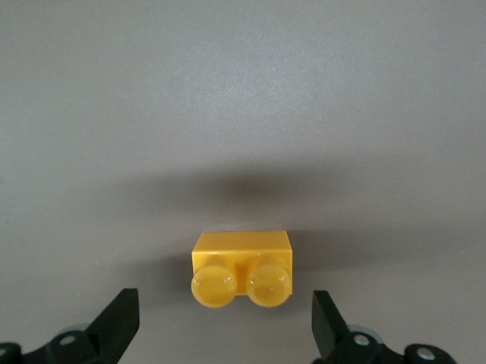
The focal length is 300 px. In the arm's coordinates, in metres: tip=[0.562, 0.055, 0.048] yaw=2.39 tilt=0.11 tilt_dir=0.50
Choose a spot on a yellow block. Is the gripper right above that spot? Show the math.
Yellow block: pixel (235, 263)
Going straight down, the gripper lands at: (228, 288)
Gap right in the image ~ 0.004 m
Gap up in the image ~ 0.009 m
Image right, in the arm's axes = (cos(yaw), sin(yaw)) = (cos(2.39), sin(2.39)) = (-0.731, 0.683)
Image up, in the arm's axes = (-sin(yaw), cos(yaw)) = (-0.683, -0.731)
Move = gap right * image right + gap up * image up = 0.004 * (-0.731, 0.683) + 0.009 * (-0.683, -0.731) = (-0.009, -0.004) m
New position = tip + move = (0.562, 0.055) + (-0.009, -0.004) = (0.553, 0.051) m
Distance to move = sqrt((-0.009)**2 + (-0.004)**2) = 0.010 m
Lined up (within 0.02 m)? 0.010 < 0.02, so yes
